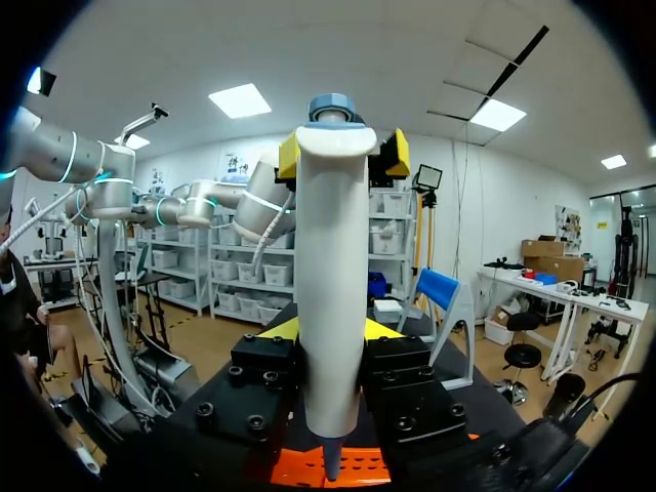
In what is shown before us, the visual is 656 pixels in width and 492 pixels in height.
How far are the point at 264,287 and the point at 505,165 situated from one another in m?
3.960

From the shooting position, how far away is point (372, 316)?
3.101 feet

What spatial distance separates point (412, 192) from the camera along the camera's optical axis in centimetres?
210.9

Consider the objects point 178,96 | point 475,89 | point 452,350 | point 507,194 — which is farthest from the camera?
point 507,194

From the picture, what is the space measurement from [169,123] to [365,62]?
273.3cm

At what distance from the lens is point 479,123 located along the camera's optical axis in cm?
198.2

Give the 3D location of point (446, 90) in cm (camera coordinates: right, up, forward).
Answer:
(116.1, 152.1, 159.0)

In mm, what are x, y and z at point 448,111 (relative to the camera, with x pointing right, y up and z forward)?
(1363, 1513, 1948)

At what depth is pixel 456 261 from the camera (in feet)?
8.455

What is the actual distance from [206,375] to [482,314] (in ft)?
11.018

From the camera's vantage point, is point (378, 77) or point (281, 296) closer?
point (378, 77)

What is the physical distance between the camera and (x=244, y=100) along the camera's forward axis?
1948 millimetres

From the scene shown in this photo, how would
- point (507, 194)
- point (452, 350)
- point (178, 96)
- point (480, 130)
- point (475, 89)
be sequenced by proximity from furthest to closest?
point (507, 194) → point (480, 130) → point (178, 96) → point (475, 89) → point (452, 350)

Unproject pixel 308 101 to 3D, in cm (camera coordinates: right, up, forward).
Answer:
(-28.3, 158.5, 211.8)

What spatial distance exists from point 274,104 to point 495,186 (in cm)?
329.3

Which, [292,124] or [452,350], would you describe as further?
[292,124]

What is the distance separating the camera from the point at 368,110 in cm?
222.6

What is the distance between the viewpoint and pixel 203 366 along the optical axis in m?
1.339

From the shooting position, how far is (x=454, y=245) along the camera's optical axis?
8.474ft

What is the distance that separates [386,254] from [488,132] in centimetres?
230.7

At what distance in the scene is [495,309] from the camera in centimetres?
187.9

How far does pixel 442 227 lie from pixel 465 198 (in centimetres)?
58.9

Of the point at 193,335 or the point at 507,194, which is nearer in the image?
the point at 193,335
